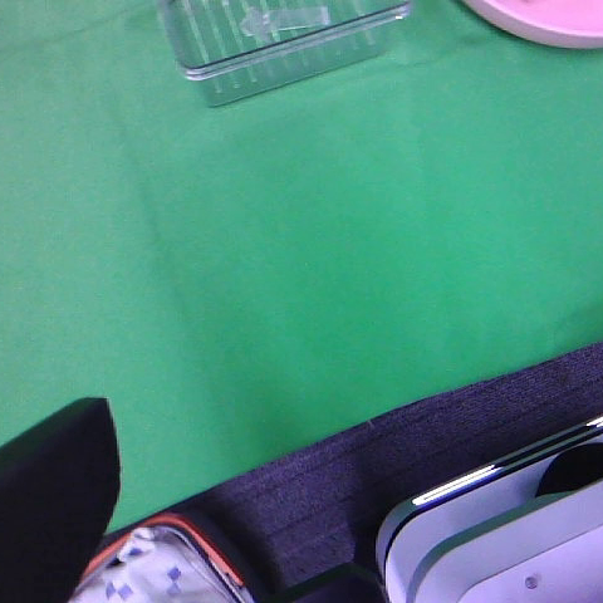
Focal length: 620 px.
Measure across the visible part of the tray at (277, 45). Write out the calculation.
Actual size ≈ 12.3 cm
Edge pixels: (173, 52), (377, 52)
Apparent size = 377 − 173 = 204 px
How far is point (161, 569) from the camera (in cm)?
75.6
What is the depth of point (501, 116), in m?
0.387
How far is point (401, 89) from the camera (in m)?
0.387
